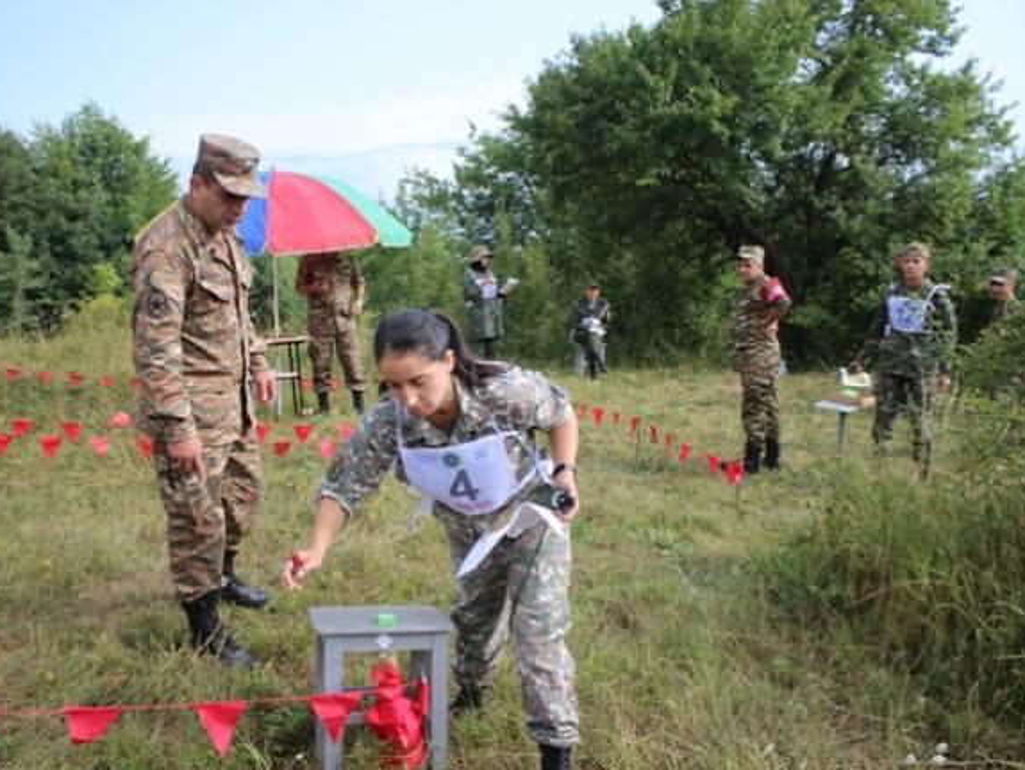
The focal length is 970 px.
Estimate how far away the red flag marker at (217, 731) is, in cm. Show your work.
Edges: (221, 701), (221, 756)
Actual size across the view ≈ 15.4 cm
Size in pixels = 756 - 701 = 55 px
Depth = focal length × actual size / size in pixels = 970 × 15.4 / 55 = 271.6 cm
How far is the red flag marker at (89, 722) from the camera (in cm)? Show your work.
Edges: (64, 713), (122, 712)
Actual size across the view ≈ 15.6 cm
Size in pixels = √((122 - 64)² + (713 - 712)²) = 58 px
Depth = focal length × actual size / size in pixels = 970 × 15.6 / 58 = 260.9 cm
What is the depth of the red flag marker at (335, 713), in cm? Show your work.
Edges: (308, 699), (361, 699)
Actual size across the view ≈ 15.1 cm
Size in pixels = 361 - 308 = 53 px
Depth = focal length × actual size / size in pixels = 970 × 15.1 / 53 = 276.4 cm
